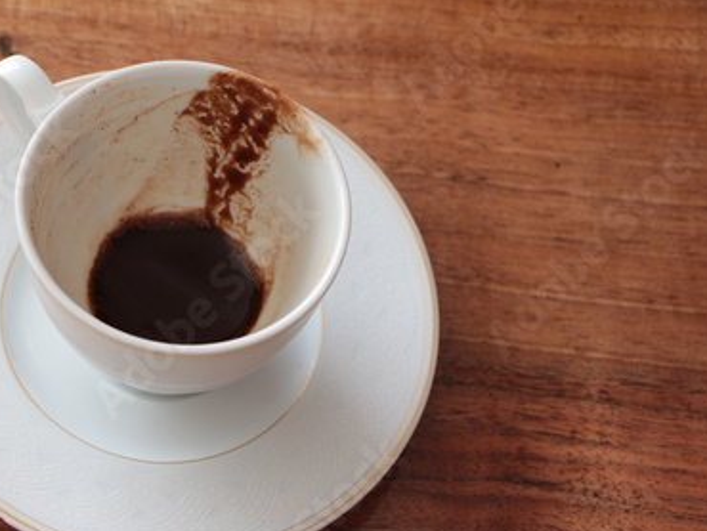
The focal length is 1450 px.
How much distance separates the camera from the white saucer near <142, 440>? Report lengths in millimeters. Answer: Roughly 342mm
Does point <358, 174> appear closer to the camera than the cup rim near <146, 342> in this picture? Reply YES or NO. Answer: NO
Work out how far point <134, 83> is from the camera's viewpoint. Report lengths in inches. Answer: Roughly 13.6in
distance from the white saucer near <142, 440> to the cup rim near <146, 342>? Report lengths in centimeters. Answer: Roughly 4.2cm
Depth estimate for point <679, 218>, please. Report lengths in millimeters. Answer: Roughly 401mm
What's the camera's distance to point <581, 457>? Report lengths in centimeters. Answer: Roughly 36.8cm
